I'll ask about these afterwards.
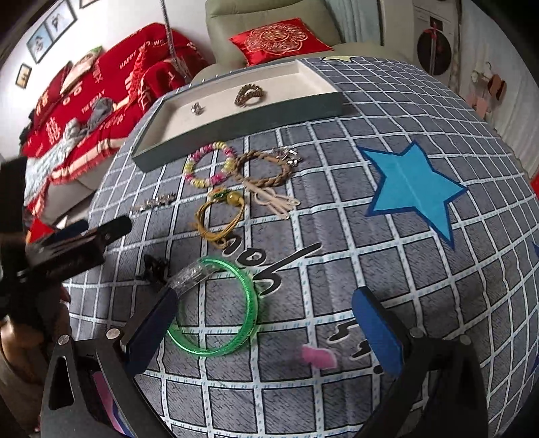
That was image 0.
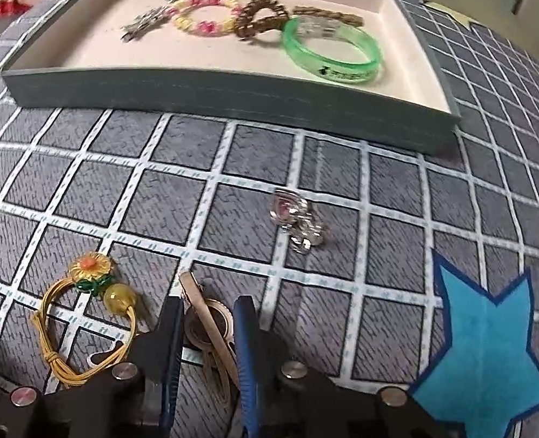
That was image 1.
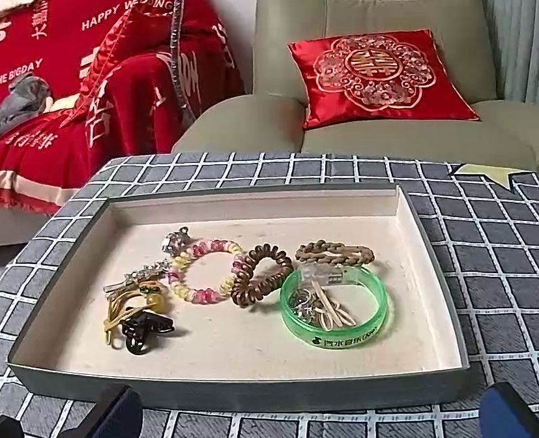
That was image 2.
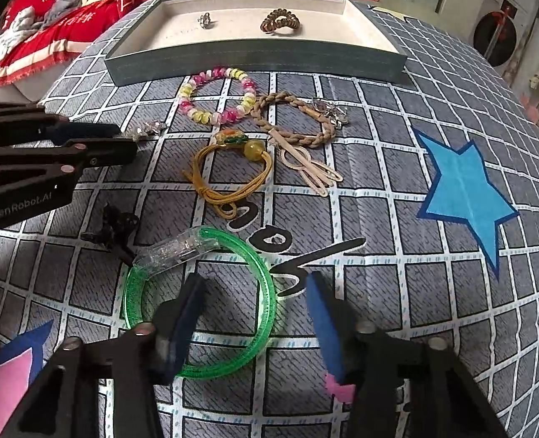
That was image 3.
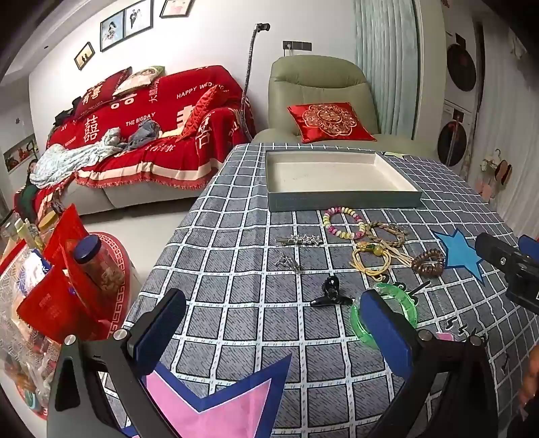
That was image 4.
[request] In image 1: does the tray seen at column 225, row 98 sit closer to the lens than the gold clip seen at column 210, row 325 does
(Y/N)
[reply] N
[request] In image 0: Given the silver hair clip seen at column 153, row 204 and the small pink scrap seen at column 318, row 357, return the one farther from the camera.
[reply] silver hair clip
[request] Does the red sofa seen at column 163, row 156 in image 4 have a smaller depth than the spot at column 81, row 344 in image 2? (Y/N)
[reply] N
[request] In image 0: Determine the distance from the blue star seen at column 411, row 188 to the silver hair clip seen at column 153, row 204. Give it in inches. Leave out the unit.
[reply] 11
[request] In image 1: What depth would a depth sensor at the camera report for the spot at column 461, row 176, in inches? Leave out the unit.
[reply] 7
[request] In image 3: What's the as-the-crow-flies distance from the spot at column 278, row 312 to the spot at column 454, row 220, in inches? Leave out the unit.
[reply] 5
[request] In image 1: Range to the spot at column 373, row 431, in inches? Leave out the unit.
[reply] 3
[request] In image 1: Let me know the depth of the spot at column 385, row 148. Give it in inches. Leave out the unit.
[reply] 8
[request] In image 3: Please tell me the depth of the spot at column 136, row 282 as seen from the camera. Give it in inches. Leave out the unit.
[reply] 5
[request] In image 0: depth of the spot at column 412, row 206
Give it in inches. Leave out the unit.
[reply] 6
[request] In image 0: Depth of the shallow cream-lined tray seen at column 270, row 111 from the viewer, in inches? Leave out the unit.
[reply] 8
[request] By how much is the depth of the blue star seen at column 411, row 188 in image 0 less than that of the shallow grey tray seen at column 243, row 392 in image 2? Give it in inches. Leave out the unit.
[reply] 2
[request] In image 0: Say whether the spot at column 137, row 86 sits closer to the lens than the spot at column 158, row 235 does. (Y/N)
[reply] N
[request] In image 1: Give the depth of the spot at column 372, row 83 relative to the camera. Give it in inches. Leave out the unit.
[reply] 9
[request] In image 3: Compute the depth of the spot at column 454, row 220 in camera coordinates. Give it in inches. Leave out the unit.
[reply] 6
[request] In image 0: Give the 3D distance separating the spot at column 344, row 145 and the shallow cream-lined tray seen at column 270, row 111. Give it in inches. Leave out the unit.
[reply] 4
